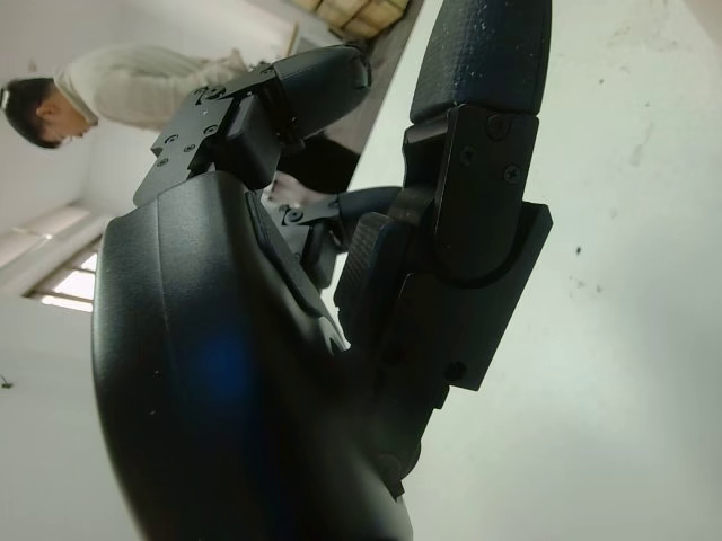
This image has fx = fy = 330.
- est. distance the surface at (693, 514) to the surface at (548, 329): 3.9cm
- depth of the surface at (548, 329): 7.9cm
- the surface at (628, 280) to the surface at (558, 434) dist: 3.5cm
